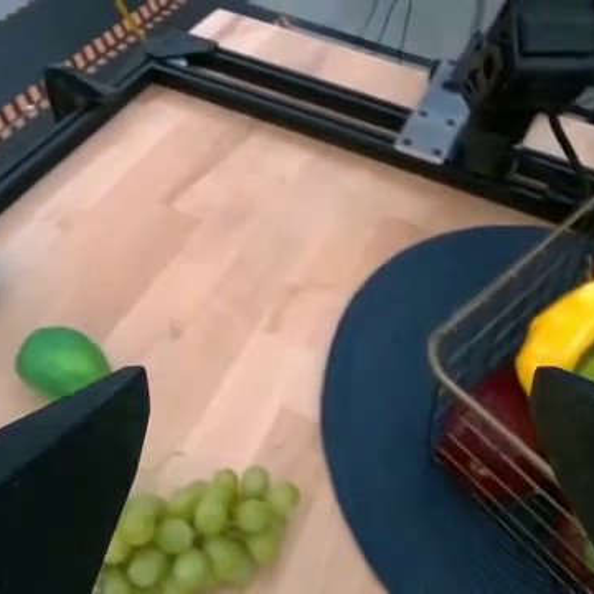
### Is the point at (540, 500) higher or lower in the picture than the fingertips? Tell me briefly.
The point at (540, 500) is lower in the picture.

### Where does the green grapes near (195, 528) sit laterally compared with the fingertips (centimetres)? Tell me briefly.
Approximately 6.2cm left.

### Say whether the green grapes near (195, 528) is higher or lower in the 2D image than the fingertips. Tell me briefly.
The green grapes near (195, 528) is lower in the 2D image.

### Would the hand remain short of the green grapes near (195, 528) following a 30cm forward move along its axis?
No.

